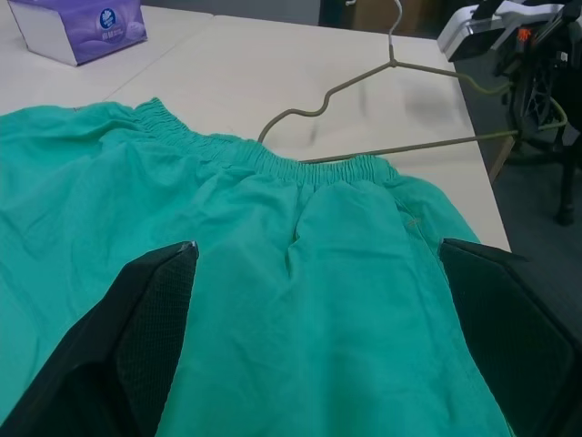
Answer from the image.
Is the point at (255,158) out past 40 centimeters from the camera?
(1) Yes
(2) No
(2)
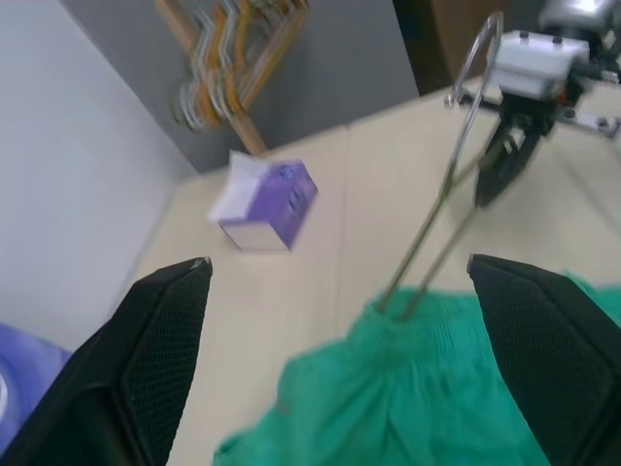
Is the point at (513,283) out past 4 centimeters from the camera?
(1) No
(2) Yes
(2)
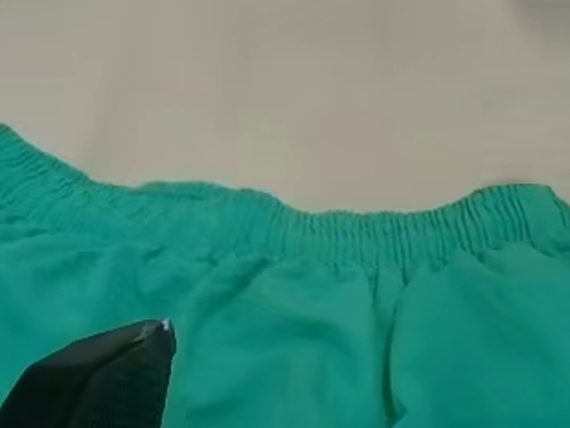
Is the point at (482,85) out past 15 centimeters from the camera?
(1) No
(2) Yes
(2)
